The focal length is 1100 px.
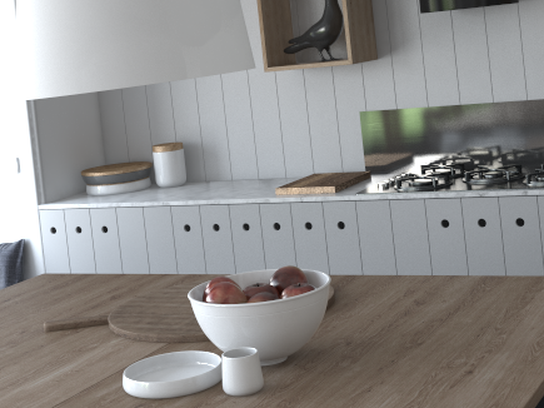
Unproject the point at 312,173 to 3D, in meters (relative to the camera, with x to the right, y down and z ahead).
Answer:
(0.19, -0.15, 5.35)

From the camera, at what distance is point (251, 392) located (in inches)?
89.2

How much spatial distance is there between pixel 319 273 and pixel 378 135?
269 centimetres

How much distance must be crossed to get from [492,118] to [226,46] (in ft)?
10.1

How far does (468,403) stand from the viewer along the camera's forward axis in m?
2.08

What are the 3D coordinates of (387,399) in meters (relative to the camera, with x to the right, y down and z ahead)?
(0.22, 0.36, 2.15)

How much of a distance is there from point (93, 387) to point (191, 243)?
262 cm

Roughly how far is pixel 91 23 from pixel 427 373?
98 cm

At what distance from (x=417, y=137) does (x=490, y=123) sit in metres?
0.36

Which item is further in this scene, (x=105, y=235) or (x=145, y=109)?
(x=145, y=109)

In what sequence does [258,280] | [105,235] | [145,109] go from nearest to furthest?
[258,280] → [105,235] → [145,109]

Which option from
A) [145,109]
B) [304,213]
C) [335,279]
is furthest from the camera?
[145,109]

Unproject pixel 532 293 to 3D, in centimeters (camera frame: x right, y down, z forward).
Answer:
(65, 22, 279)

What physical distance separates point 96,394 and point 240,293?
0.36 metres

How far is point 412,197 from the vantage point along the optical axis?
14.8 feet

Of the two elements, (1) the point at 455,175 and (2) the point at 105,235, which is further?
(2) the point at 105,235

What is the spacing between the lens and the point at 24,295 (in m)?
3.43

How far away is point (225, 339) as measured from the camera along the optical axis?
2.38 metres

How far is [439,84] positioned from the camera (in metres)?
4.96

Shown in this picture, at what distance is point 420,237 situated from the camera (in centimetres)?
453

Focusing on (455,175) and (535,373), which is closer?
(535,373)

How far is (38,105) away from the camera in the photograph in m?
5.43

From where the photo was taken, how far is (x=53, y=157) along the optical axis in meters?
5.53
